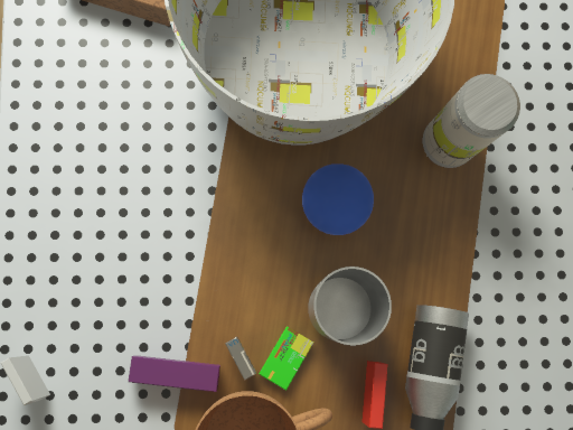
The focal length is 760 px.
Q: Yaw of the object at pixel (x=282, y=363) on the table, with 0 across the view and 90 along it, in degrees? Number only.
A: 59
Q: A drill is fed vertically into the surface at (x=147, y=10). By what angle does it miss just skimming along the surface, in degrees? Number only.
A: 0
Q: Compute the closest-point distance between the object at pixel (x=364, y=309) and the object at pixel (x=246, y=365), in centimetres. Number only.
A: 6.6
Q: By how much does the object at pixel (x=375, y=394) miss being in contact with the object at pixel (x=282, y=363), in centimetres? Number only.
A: 5.5
